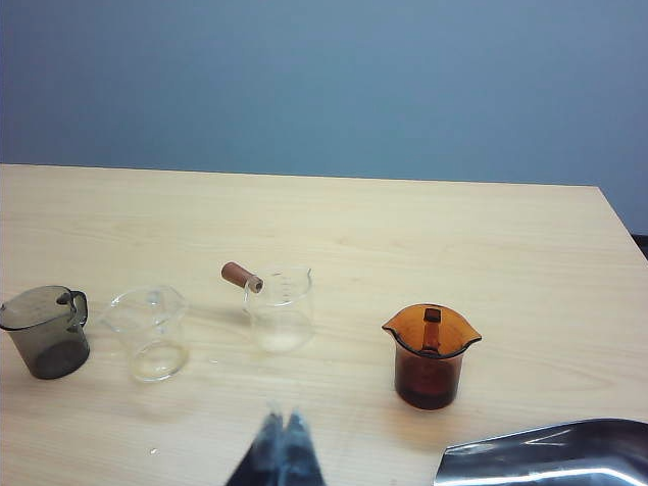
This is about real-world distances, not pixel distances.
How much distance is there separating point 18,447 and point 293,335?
22.7 centimetres

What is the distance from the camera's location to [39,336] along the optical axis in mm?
381

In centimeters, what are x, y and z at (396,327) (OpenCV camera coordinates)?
(5.6, 6.5, 36.0)

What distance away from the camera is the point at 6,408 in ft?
1.247

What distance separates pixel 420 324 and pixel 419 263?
16.1cm

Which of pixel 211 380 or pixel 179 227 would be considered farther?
pixel 179 227

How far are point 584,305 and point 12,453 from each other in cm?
50.8

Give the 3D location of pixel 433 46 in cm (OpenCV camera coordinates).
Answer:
(18.8, -33.8, 79.8)

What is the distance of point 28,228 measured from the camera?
643 mm

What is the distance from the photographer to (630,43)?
0.759 meters

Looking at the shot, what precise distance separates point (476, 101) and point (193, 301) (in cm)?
62.4

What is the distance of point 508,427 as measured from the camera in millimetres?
346

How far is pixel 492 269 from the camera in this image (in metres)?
0.516

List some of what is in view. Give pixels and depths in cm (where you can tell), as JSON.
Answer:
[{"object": "plain clear cup", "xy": [148, 330]}, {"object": "amber-brown cup", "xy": [431, 354], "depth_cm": 33.0}, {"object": "smoky grey cup", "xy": [43, 330], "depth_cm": 38.1}, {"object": "short reddish-brown stub handle", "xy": [243, 278], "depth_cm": 44.2}]

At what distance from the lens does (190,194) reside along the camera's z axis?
0.712m

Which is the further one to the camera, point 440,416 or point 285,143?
point 285,143

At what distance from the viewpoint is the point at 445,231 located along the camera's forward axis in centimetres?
58.9

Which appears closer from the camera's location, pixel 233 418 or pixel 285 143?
pixel 233 418
